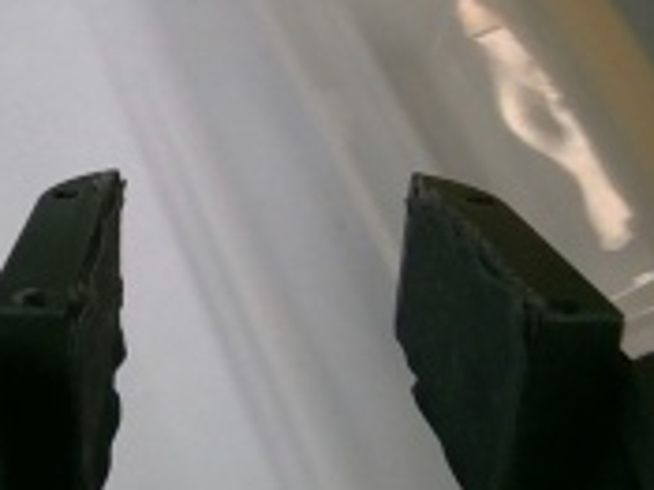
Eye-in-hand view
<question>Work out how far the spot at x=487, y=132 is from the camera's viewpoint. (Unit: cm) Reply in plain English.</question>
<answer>The estimated depth of the spot at x=487, y=132 from the camera is 27 centimetres.</answer>
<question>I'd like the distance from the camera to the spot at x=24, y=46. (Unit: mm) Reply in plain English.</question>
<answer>In this image, the depth of the spot at x=24, y=46 is roughly 264 millimetres.</answer>
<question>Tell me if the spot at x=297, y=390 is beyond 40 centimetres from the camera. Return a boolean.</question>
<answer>false</answer>
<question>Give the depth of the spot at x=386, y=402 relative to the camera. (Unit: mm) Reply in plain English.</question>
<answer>Looking through the camera, the spot at x=386, y=402 is about 248 millimetres away.</answer>
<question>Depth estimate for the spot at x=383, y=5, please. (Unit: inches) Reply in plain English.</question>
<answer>From the viewpoint of this photo, the spot at x=383, y=5 is 11 inches away.</answer>
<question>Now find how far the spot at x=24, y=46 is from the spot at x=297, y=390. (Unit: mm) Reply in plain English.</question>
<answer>Between the spot at x=297, y=390 and the spot at x=24, y=46, the distance is 147 millimetres.</answer>
